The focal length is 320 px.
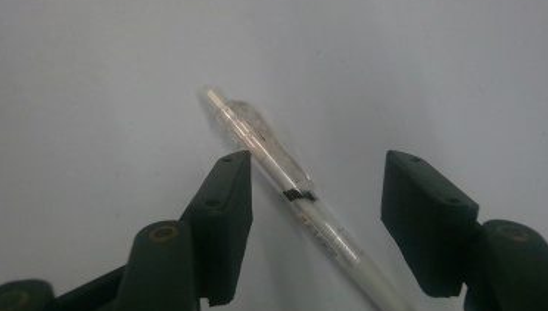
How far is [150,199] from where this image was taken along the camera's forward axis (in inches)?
5.23

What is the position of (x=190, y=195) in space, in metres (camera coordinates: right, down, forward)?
(-0.035, 0.017, 0.135)

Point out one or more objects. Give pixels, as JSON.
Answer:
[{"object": "clear pen", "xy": [296, 192]}]

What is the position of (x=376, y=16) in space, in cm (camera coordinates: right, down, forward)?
(5.1, -6.9, 15.6)

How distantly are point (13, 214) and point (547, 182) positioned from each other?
0.25 metres

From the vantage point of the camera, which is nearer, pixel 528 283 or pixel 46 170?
pixel 528 283

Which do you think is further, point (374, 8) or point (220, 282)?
point (374, 8)

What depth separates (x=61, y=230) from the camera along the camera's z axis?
5.00 inches

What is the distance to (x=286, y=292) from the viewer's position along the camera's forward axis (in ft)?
0.45

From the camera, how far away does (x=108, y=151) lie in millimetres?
132

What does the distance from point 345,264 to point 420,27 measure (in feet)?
0.40

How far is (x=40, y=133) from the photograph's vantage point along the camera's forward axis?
12.9 cm

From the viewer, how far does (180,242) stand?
63 millimetres

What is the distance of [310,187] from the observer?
13.7cm

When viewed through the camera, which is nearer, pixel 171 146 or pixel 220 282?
pixel 220 282

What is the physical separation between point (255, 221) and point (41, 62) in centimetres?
10.9

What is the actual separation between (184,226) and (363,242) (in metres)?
0.10

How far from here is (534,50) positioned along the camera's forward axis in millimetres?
169
